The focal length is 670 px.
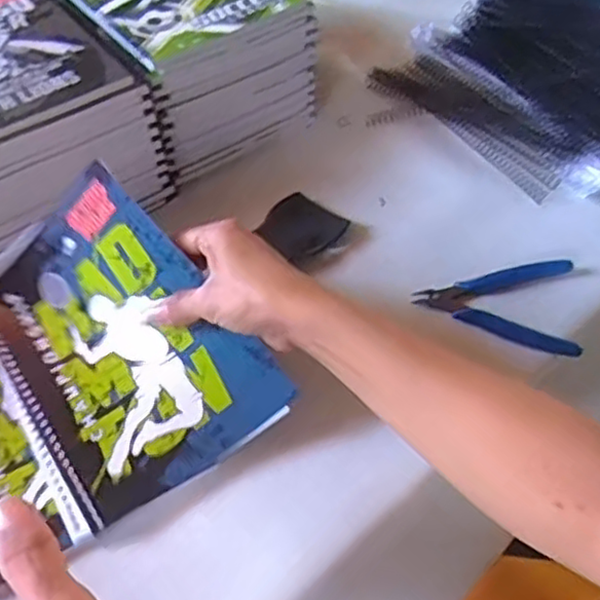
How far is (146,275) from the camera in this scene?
0.448 meters

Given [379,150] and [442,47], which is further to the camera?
[442,47]

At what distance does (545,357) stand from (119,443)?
11.52 inches

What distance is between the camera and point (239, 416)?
1.419 ft

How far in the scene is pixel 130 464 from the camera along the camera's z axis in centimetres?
42.4

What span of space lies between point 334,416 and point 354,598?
10.9 centimetres

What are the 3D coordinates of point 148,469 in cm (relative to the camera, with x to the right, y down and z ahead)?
(-9.2, 10.4, 42.3)

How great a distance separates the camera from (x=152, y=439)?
17.01 inches

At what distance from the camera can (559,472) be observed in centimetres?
33.8

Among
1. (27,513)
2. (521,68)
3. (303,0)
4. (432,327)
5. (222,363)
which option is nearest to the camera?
(27,513)

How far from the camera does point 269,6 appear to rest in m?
0.564

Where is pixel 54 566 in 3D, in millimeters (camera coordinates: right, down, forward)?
(-88, 96, 251)

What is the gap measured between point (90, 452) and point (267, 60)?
13.78 inches

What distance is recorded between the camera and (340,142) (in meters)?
0.630

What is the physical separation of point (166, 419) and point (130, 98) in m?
0.246

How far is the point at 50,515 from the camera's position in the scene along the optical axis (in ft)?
1.352

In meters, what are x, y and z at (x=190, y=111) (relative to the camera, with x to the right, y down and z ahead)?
(-0.089, -0.155, 0.565)

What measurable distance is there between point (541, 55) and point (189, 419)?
46.6 cm

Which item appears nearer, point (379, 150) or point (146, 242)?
point (146, 242)

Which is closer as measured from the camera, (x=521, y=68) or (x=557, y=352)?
(x=557, y=352)

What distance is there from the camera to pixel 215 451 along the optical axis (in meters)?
0.428

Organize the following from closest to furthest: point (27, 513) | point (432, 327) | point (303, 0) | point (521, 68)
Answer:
point (27, 513) < point (432, 327) < point (303, 0) < point (521, 68)

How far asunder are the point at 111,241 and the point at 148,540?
0.186 m
